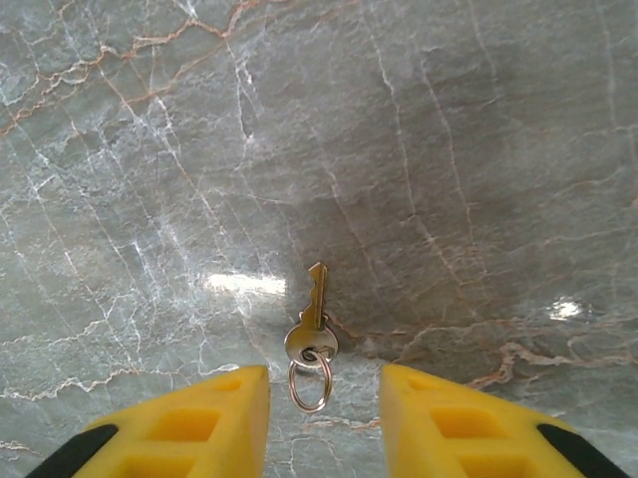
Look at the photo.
What's the 3D distance the surface at (x=399, y=269) to the surface at (x=618, y=197)?
Around 1.8in.
The surface at (x=457, y=400) is how far from the camera?
Around 2.8in.
depth of the surface at (x=126, y=283) relative to the surface at (x=618, y=197), how much more
Around 1.6in.
Between the surface at (x=124, y=205) and the surface at (x=500, y=172), which is further from where the shot was taken?
The surface at (x=124, y=205).
What's the distance from my viewpoint to the surface at (x=399, y=269)?
Around 3.6in.
What's the distance from my viewpoint to the surface at (x=421, y=309)?
Around 3.7in.
For the log: distance between the surface at (x=500, y=172) and the surface at (x=457, y=400)?
Around 1.8in.
Say how far the surface at (x=124, y=205) is from the surface at (x=126, y=283).
Around 1.0in.
